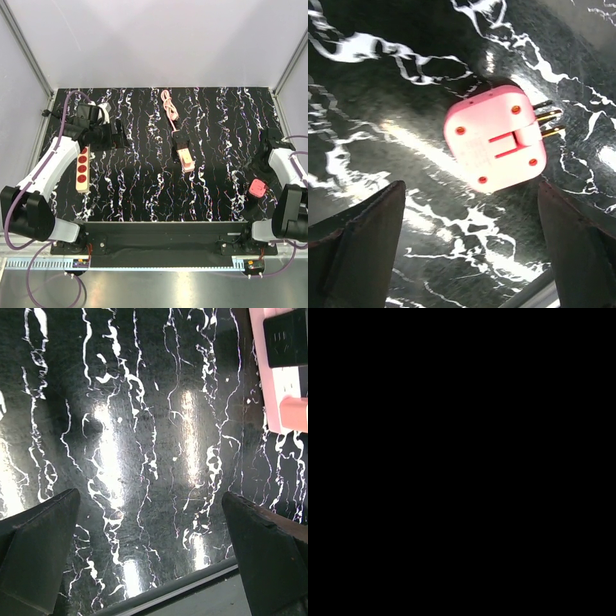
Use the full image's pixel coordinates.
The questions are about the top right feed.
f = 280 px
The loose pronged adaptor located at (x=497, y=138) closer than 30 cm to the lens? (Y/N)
Y
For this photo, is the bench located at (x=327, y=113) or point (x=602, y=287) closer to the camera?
Point (x=602, y=287)
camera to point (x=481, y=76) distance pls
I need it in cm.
About 17.5 cm
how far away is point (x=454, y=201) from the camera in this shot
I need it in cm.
About 22.2 cm
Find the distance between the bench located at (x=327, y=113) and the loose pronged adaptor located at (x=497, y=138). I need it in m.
About 0.110 m
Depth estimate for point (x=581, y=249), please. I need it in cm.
About 9.0 cm
